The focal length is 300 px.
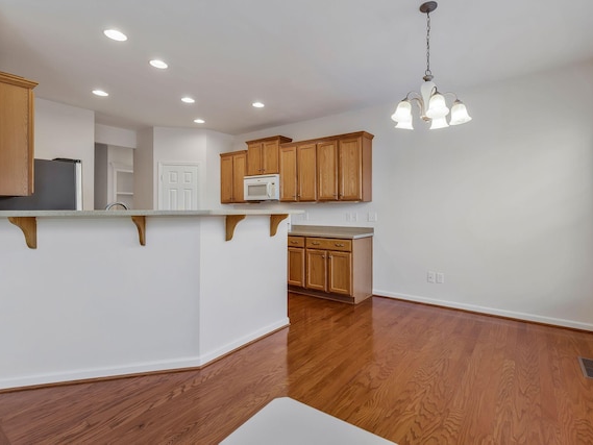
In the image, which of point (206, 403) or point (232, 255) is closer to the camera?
point (206, 403)

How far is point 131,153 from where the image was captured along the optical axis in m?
6.52

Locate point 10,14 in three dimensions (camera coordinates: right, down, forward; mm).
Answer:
(-2111, -1545, 2315)

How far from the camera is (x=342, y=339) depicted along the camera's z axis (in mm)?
2764

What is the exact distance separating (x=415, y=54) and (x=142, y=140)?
4788 mm

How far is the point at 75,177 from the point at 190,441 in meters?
2.91

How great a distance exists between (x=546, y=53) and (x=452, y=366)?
288cm

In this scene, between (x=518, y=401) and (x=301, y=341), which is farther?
(x=301, y=341)

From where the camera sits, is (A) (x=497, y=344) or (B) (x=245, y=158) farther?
(B) (x=245, y=158)

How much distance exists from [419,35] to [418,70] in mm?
631

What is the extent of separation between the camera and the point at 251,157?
17.1 ft

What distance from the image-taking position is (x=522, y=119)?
312 centimetres

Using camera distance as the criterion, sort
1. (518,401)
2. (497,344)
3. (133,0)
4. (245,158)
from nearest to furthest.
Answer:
(518,401), (133,0), (497,344), (245,158)

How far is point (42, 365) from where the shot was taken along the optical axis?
207cm

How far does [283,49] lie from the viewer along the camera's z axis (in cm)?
272

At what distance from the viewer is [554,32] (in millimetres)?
2372

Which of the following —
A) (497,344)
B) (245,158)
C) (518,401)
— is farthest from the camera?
(245,158)

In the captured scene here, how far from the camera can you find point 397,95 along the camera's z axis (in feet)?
12.2

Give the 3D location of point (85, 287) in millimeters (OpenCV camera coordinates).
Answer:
(-1440, 444, 2125)

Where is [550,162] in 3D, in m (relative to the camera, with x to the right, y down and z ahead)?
(2.59, -0.61, 2.98)

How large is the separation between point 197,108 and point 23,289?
3.16m

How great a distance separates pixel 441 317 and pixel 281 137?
11.3 feet

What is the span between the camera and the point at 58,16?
2335 mm
